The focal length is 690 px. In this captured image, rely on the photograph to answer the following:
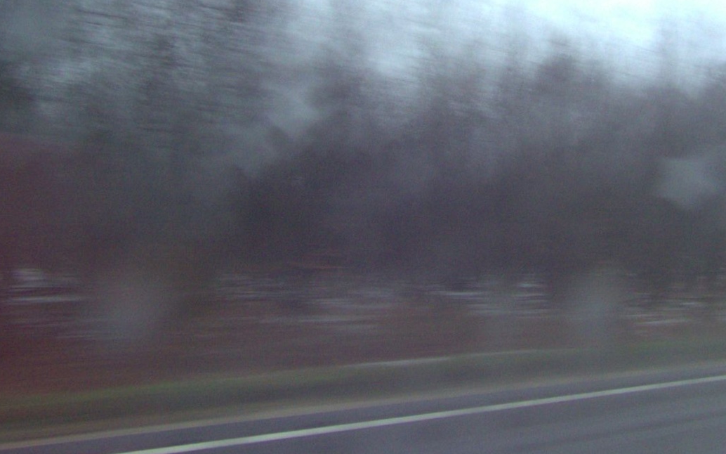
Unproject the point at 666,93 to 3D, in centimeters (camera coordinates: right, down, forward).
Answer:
(881, -372, 1952)

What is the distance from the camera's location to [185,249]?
222 cm

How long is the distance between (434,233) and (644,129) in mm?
8303

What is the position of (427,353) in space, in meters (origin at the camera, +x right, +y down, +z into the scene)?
(0.79, 1.48, 8.33)

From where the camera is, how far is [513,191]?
1907cm

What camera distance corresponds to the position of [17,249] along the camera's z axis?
78.3 inches

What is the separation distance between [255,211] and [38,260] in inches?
25.1

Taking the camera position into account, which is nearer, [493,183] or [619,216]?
[493,183]

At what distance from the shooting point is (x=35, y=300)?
6.50ft

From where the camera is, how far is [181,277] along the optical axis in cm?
219

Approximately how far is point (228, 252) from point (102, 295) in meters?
0.40

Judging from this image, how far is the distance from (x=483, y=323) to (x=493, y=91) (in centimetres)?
685

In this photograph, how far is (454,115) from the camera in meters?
14.8

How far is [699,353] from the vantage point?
8.78 m

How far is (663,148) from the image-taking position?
1888cm

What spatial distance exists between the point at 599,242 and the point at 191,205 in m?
22.2

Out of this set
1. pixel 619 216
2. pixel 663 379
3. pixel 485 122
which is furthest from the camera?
pixel 619 216

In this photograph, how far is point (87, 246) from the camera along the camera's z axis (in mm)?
2096

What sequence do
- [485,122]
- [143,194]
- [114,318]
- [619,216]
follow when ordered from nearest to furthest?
1. [114,318]
2. [143,194]
3. [485,122]
4. [619,216]

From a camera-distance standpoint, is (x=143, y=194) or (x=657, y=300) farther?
(x=657, y=300)

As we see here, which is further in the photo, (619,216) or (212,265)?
(619,216)

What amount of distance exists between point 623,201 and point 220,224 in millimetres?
18344

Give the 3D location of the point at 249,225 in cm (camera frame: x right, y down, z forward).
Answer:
(-37, 0, 228)
